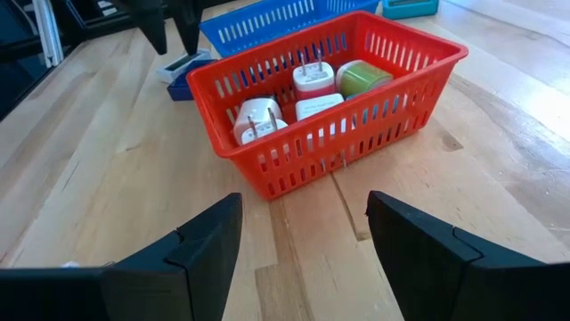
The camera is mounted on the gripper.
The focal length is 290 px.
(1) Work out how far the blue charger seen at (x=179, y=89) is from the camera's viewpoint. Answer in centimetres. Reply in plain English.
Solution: Looking through the camera, the blue charger seen at (x=179, y=89) is about 30.2 cm away.
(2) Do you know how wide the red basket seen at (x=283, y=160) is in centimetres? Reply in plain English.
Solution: The true width of the red basket seen at (x=283, y=160) is 15.2 cm.
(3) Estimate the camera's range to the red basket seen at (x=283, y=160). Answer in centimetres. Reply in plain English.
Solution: Looking through the camera, the red basket seen at (x=283, y=160) is about 16.1 cm away.
